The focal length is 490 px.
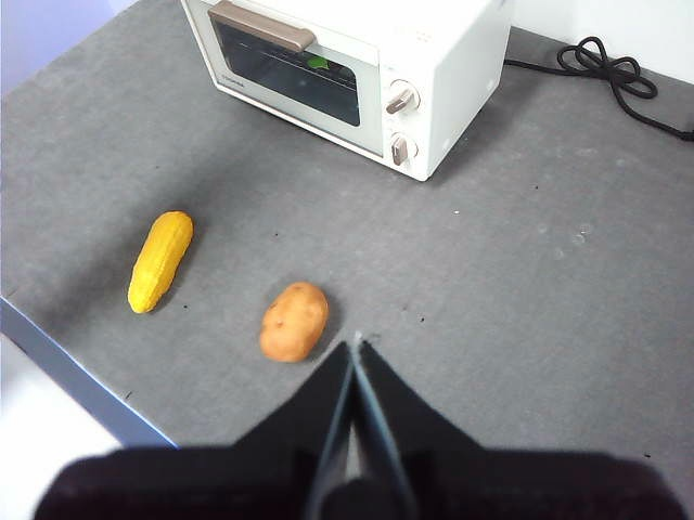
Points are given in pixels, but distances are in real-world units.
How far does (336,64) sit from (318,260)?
0.746 feet

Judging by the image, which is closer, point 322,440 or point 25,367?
point 322,440

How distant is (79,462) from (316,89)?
1.961ft

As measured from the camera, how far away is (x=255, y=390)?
0.524 metres

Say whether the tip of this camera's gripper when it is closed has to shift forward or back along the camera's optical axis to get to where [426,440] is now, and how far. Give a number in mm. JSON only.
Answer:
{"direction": "back", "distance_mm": 52}

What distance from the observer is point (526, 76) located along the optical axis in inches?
28.91

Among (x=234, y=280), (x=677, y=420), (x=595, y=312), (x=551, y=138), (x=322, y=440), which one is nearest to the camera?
(x=322, y=440)

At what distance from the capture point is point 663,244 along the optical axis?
0.575 m

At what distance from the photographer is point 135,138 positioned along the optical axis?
724mm

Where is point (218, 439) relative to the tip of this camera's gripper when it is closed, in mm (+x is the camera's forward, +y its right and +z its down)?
(368, -140, 159)

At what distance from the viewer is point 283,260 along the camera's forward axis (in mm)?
602

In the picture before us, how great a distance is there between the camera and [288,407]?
0.092 m

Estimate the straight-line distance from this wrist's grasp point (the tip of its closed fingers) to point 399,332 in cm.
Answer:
41.8

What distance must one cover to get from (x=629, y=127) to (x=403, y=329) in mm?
429

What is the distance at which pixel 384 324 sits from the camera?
1.806 ft

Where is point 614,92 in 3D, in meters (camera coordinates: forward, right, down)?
(0.697, 0.366, -0.236)

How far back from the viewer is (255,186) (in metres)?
0.663

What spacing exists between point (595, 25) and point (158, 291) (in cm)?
71.1

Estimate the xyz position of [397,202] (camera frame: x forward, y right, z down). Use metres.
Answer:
(0.634, 0.054, -0.074)

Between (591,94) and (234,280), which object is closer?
(234,280)

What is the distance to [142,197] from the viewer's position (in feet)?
2.186

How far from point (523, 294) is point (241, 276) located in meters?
0.332

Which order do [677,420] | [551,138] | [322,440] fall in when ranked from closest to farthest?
[322,440] < [677,420] < [551,138]

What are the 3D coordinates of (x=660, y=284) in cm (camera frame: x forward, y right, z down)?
(55.0, 34.1, 2.9)

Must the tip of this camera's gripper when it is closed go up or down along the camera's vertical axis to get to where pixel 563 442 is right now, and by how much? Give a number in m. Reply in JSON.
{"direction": "down", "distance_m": 0.152}

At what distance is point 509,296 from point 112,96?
26.30 inches
